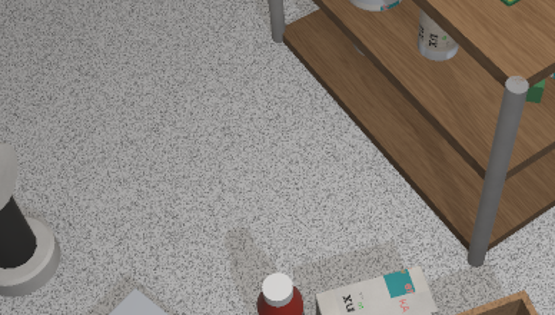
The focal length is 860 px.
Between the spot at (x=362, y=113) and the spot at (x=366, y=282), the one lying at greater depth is the spot at (x=362, y=113).
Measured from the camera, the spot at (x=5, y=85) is forty-seven inches away.
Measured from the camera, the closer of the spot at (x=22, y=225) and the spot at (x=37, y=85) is the spot at (x=22, y=225).
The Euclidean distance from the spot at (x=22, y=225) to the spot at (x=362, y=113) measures seventeen inches.
